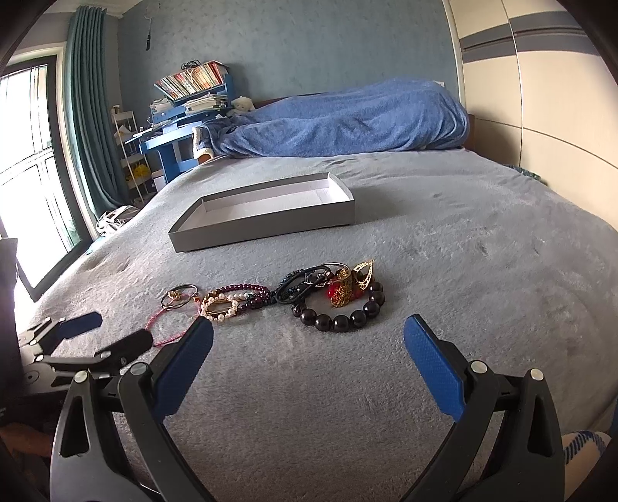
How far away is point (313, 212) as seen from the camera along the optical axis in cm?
33.3

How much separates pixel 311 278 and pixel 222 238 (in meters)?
0.170

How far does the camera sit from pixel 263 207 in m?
0.461

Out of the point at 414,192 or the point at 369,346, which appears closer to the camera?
the point at 369,346

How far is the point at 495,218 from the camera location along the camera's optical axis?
0.312 meters

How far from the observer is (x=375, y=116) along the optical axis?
3.209ft

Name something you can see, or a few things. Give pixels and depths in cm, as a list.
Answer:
- grey blanket (464, 270): 22.2 cm

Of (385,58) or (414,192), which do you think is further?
(385,58)

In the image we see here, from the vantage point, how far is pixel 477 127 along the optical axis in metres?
1.297

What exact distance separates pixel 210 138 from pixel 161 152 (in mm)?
1001

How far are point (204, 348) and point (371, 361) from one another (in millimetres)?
116

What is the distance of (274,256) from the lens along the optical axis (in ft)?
0.997

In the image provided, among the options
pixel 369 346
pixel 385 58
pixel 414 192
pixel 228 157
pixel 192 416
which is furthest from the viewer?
pixel 385 58

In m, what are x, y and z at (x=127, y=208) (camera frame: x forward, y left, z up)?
(1.430, 1.378, 0.350)

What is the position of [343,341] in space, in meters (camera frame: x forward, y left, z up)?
(0.176, -0.029, -0.069)

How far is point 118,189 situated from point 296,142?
177.1 centimetres

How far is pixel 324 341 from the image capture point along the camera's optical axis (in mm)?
180

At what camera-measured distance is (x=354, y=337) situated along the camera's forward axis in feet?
0.587
